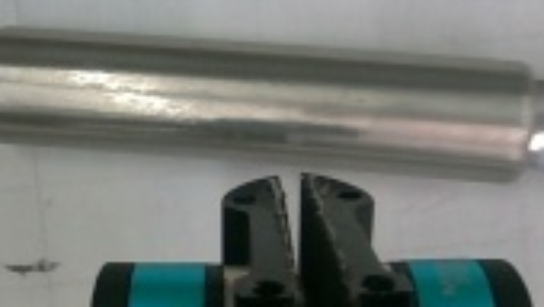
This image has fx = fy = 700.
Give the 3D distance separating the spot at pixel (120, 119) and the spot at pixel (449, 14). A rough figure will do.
66 millimetres.
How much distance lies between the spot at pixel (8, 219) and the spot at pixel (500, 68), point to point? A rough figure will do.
98 millimetres.
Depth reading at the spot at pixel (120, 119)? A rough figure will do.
127 millimetres.
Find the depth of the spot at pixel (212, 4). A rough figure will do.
139 millimetres.
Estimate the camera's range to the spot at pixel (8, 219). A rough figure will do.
137 millimetres.
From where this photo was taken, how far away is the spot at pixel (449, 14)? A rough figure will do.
140 millimetres.
